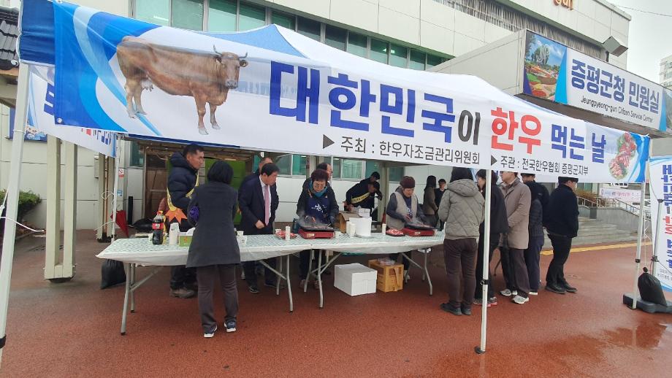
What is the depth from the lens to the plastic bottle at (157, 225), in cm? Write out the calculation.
Edge pixels: (158, 210), (157, 244)
Actual size across the line of sight ≈ 33.2 cm
Size in pixels = √((158 - 157)² + (244 - 210)²) = 34 px
Focal length ≈ 330 px
Depth = focal length · actual size / size in pixels = 330 · 33.2 / 34 = 322.2 cm
